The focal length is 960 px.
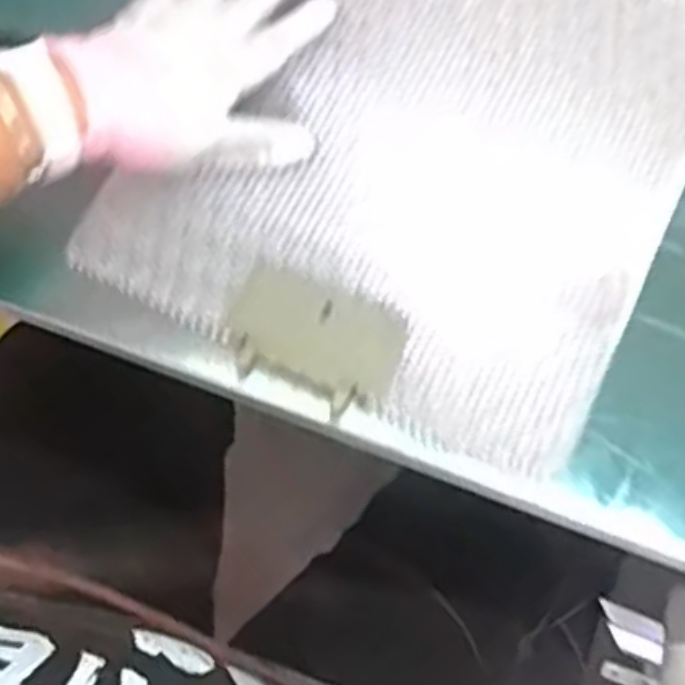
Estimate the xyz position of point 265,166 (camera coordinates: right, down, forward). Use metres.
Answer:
(-0.041, -0.094, 0.508)

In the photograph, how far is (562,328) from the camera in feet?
1.590

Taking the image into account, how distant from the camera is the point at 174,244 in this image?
508 mm

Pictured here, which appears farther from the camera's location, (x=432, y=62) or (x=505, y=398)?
(x=432, y=62)

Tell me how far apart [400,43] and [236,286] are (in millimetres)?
176

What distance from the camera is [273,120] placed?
1.686 feet

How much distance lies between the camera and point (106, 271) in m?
0.502

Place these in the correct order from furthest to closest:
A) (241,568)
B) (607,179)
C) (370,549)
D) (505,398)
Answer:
(241,568) > (370,549) > (607,179) > (505,398)

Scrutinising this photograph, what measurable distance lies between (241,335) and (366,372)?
6.6 centimetres

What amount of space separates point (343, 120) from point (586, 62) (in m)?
0.149

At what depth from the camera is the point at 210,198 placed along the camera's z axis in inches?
20.01

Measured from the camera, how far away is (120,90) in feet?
1.540

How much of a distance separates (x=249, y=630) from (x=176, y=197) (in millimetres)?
325

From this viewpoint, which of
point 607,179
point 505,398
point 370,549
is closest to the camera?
point 505,398

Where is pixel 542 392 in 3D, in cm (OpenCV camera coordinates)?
(9.9, 2.4, 47.3)

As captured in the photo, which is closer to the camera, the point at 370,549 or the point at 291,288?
the point at 291,288

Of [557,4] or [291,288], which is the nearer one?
[291,288]

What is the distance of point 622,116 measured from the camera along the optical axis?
54.0 cm

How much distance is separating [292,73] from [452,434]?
216 millimetres

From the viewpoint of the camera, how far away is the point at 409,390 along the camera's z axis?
1.557ft

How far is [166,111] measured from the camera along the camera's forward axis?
0.481 meters

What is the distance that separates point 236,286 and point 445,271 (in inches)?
4.31

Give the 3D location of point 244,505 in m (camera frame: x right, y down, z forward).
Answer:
(-0.121, 0.202, 1.181)
